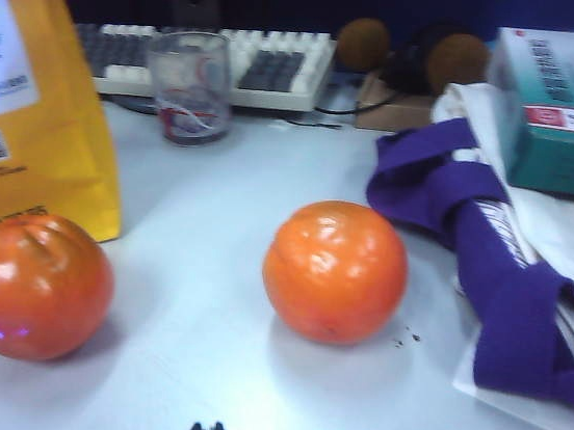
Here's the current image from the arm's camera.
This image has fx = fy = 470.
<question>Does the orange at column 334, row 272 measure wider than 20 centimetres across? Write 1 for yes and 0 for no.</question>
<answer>0</answer>
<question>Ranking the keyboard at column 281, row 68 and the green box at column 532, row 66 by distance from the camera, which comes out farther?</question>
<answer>the keyboard</answer>
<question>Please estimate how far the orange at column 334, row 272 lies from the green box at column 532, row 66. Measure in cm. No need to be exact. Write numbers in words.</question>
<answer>twenty-one centimetres</answer>
